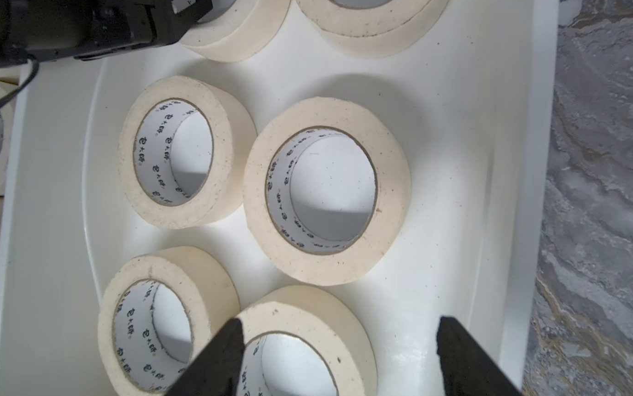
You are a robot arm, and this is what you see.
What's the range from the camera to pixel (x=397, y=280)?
I'd say 228 millimeters.
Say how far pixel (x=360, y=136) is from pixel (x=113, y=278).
Roughly 236 millimeters in a straight line.
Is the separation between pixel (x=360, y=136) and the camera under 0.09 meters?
no
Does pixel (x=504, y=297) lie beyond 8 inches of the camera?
no
